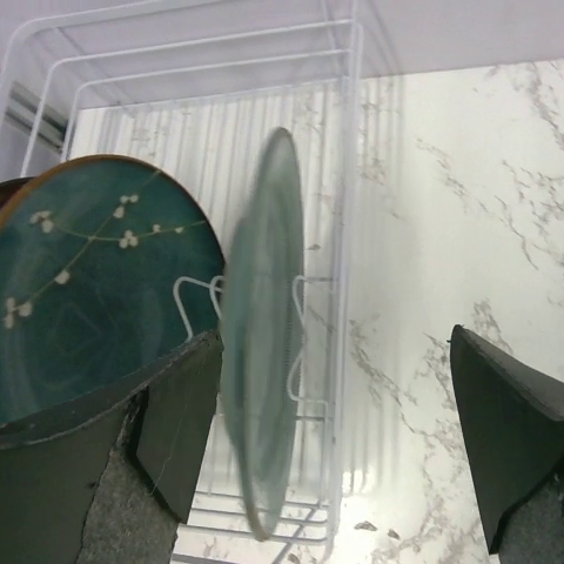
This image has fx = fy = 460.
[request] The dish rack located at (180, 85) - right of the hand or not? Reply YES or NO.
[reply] NO.
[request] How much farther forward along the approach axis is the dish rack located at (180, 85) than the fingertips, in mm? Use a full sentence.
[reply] Only counting the approach direction, the dish rack located at (180, 85) is forward of the fingertip plane by 369 mm.
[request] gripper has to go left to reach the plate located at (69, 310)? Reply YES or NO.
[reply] YES.
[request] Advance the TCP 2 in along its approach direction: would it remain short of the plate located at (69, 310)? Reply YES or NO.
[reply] YES.
